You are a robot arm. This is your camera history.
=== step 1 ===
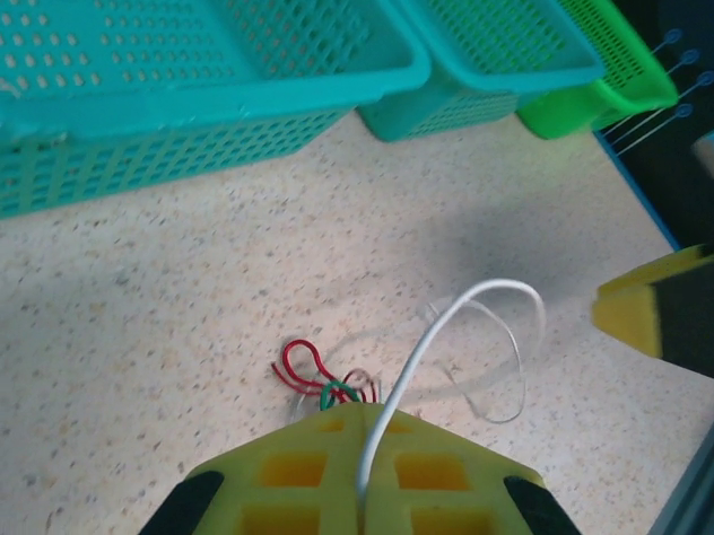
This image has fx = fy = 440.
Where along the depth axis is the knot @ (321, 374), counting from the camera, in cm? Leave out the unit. 24.6
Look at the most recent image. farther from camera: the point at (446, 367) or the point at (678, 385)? point at (678, 385)
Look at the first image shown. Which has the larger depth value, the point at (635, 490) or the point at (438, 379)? point at (635, 490)
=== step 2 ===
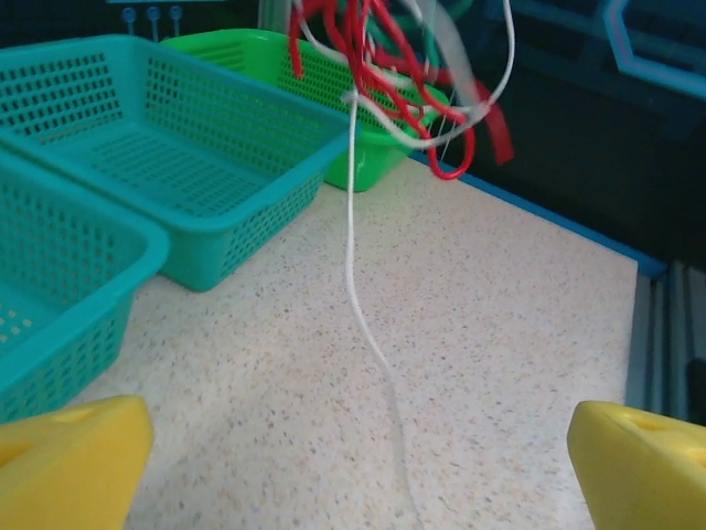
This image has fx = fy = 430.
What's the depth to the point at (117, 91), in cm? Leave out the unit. 54.0
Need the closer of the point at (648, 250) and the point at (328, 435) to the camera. point at (328, 435)
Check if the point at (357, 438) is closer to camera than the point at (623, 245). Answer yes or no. yes
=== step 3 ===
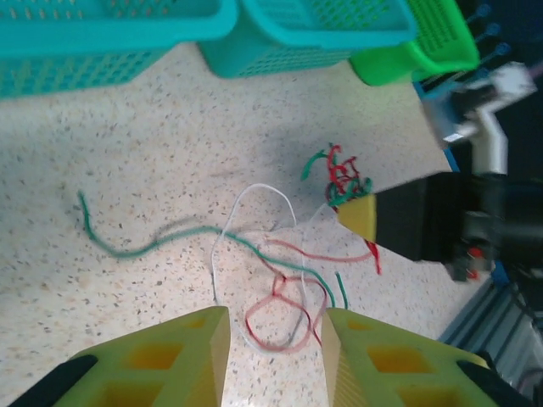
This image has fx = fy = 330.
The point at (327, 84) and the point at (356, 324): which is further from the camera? point at (327, 84)
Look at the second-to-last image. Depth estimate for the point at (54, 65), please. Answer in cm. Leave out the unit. 47.0
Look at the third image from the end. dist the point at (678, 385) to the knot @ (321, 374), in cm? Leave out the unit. 39.1
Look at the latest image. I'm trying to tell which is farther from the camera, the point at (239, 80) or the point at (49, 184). point at (239, 80)
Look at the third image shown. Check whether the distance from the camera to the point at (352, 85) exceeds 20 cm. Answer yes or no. yes
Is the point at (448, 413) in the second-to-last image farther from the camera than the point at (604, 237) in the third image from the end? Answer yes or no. no
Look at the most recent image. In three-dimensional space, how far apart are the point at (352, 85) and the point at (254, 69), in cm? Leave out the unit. 20.5
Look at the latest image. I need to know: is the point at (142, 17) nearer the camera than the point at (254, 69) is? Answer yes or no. yes
